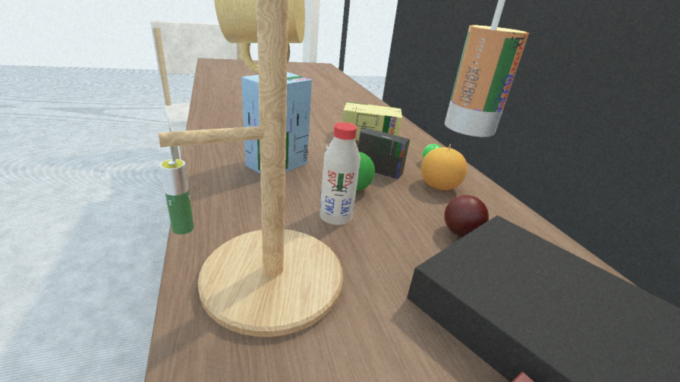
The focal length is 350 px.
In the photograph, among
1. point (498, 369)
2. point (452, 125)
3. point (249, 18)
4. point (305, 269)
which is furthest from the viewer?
point (305, 269)

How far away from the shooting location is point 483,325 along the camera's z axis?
0.321 m

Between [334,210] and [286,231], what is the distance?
7.6 cm

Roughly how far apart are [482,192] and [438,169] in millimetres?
112

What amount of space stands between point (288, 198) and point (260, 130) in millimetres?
260

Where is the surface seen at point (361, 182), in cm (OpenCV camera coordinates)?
(3.5, -1.4, 55.6)

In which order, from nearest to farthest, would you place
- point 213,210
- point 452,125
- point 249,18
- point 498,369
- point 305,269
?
point 452,125, point 498,369, point 249,18, point 305,269, point 213,210

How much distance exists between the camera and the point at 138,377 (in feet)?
3.375

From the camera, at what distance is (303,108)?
23.53 inches

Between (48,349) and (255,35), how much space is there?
50.02 inches

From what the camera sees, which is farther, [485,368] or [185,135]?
[485,368]

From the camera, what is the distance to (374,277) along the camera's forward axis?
0.417 metres

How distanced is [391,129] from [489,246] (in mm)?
411

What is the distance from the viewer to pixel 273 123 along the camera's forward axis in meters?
0.293

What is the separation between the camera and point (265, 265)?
1.236ft

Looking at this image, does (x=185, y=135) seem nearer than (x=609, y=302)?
Yes

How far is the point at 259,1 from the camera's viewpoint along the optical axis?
0.250m

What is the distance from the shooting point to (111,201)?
178.6 cm

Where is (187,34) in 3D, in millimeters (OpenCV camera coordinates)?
(-735, -757, 1669)

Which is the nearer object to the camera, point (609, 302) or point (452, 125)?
point (452, 125)

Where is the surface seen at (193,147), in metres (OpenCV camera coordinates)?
(-0.288, -0.086, 0.681)

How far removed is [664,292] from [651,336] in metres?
0.494

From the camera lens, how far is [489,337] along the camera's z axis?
31.9cm
